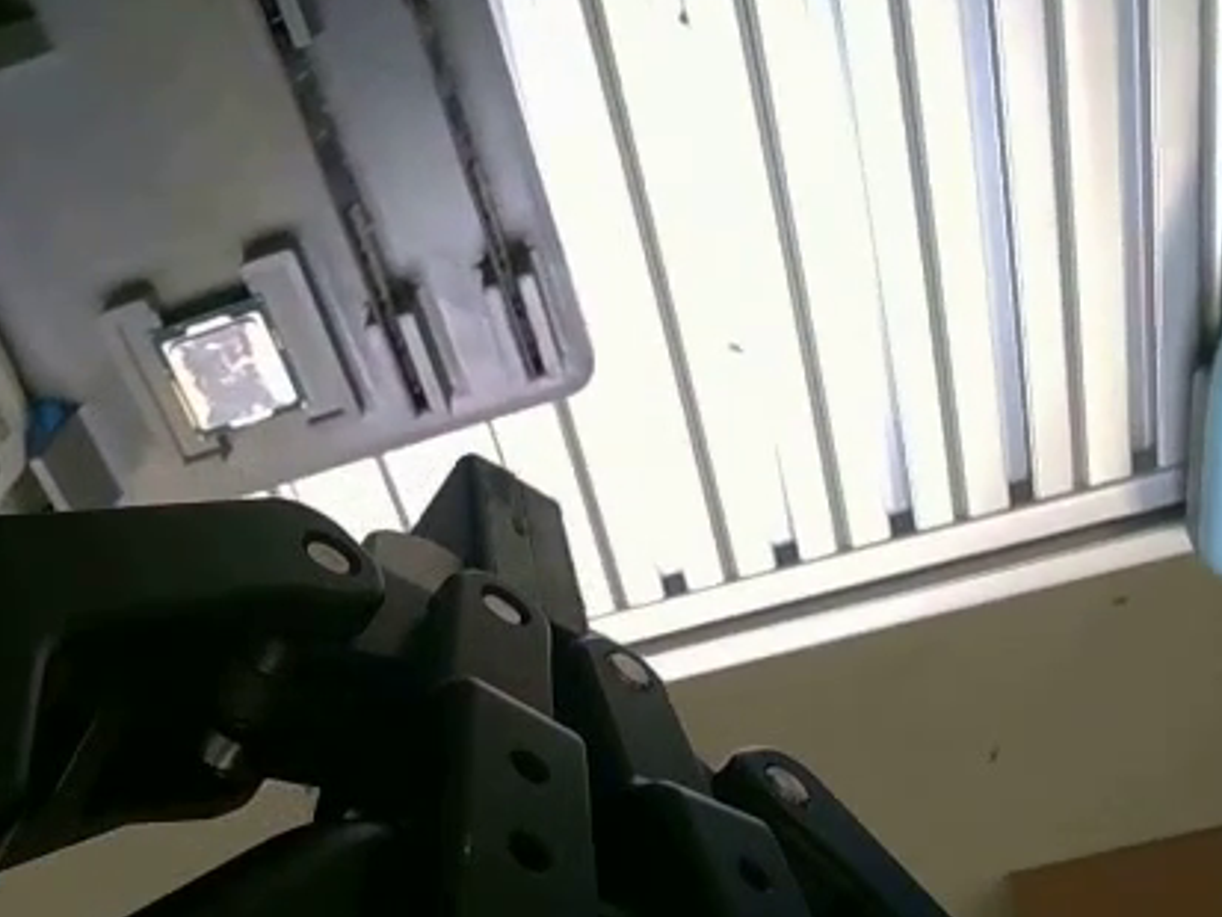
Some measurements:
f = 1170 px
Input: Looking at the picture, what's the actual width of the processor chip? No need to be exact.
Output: 34 mm
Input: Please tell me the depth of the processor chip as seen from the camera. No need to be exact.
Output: 354 mm
